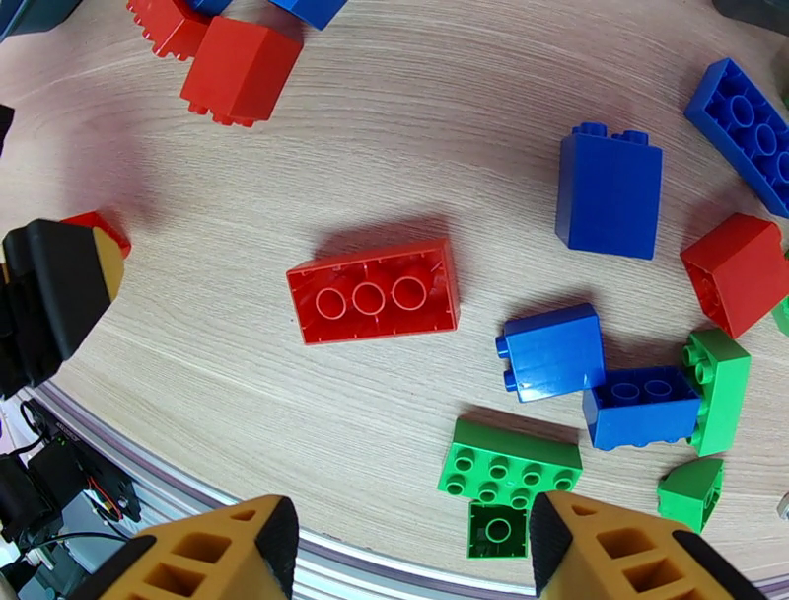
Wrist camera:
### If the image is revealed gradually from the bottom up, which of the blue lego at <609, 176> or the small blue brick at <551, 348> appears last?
The blue lego

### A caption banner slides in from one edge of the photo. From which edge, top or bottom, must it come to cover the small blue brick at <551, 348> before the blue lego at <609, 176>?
Bottom

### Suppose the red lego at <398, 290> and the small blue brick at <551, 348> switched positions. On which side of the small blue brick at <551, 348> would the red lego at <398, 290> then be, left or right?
Right

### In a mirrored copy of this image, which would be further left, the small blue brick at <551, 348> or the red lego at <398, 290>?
The small blue brick

